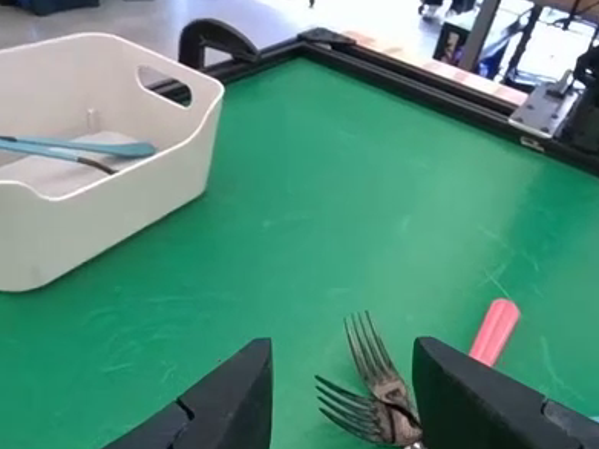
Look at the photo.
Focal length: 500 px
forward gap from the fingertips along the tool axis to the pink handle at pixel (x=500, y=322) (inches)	7.8
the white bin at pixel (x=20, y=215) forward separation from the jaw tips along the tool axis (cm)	15.2
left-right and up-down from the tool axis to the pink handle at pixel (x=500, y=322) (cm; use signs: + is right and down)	[12.1, 8.5]
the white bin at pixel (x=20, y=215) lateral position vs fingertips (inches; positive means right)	-6.1
